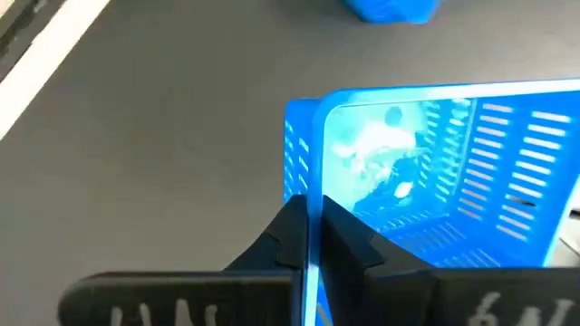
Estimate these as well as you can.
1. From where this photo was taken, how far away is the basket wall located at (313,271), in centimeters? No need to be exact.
Maybe 10 cm.
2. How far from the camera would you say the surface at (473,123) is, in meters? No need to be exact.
I'd estimate 0.20 m.
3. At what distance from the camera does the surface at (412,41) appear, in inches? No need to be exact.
Roughly 11 in.
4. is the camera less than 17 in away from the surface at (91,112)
Yes.
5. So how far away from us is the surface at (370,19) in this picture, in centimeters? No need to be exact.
27 cm from the camera.
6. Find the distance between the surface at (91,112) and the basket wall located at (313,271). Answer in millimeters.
roughly 193 mm
